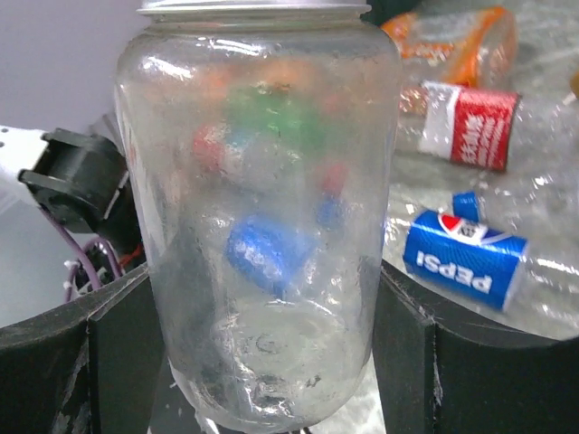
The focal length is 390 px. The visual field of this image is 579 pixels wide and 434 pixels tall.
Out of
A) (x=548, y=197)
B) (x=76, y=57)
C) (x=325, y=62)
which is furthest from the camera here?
(x=76, y=57)

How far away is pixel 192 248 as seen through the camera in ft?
0.29

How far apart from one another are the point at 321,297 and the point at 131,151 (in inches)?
2.25

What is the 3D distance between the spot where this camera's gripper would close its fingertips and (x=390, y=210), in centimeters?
25.7

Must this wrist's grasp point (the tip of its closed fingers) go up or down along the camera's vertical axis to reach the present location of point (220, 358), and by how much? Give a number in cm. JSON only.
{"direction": "down", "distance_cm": 1.8}

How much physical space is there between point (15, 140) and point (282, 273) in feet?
1.24

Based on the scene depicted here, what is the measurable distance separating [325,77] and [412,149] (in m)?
0.34

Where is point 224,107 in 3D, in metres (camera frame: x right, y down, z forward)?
(-0.012, -0.021, 0.075)

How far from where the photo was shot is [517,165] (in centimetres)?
32.7

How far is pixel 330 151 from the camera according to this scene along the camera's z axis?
0.271 feet

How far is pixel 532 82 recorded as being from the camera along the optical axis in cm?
40.0

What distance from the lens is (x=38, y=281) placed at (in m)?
0.51

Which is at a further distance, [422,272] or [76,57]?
[76,57]

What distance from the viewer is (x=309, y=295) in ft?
0.32

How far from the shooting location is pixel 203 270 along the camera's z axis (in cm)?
9.1

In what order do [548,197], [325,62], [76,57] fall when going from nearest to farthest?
[325,62], [548,197], [76,57]

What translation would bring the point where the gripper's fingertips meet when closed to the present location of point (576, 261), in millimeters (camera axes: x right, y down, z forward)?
(192, 11, 103)

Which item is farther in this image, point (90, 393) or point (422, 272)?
point (422, 272)

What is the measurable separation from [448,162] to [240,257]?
0.35m

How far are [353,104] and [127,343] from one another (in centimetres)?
8.1

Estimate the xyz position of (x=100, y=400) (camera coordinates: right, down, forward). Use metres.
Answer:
(-0.042, 0.041, 0.087)

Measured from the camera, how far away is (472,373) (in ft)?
0.21

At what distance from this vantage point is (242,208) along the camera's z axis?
0.08 metres

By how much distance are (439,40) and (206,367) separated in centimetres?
42.4

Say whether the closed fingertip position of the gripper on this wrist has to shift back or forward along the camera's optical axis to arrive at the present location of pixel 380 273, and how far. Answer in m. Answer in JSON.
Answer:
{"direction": "back", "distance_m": 0.034}

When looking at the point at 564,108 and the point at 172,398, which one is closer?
the point at 564,108

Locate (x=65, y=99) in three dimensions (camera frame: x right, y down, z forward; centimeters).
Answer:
(-36.0, -18.8, 62.2)
